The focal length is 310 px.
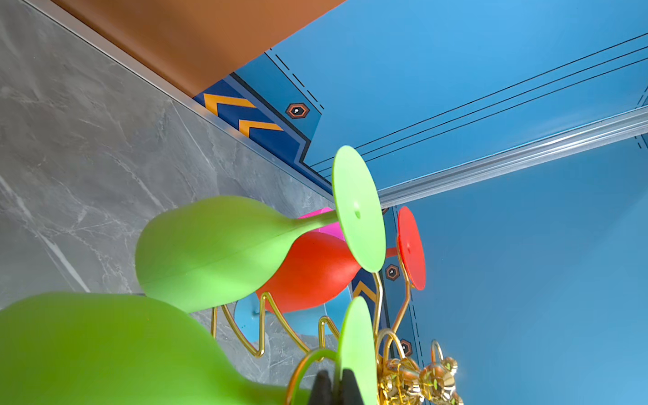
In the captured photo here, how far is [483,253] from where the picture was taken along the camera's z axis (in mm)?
786

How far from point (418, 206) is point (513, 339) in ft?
1.313

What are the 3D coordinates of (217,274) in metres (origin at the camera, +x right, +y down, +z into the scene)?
(-0.071, 0.045, 0.205)

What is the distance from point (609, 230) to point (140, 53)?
0.973 metres

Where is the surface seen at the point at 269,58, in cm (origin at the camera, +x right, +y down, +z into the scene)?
(-8.4, -21.0, 49.1)

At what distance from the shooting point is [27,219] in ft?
0.978

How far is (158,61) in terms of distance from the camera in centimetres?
48.1

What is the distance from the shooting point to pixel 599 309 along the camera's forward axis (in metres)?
0.637

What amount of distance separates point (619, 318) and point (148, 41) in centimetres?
99.4

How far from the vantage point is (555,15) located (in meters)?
0.461

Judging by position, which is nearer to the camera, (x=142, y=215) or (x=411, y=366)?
(x=411, y=366)

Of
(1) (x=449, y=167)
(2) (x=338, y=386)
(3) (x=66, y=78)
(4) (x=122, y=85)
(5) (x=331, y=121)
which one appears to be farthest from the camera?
(1) (x=449, y=167)

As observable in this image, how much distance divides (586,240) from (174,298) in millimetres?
854

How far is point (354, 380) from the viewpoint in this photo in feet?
0.275

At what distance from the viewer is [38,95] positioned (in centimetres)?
33.3

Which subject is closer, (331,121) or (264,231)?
(264,231)

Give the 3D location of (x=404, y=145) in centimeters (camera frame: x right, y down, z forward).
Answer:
(19.6, -13.0, 74.1)

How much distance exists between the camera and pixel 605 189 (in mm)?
693

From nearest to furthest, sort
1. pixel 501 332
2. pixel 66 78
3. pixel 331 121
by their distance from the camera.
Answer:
pixel 66 78
pixel 331 121
pixel 501 332

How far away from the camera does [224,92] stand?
547 mm

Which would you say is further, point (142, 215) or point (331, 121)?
point (331, 121)

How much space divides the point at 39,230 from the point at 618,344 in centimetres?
97.0

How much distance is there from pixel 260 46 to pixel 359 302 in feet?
1.472
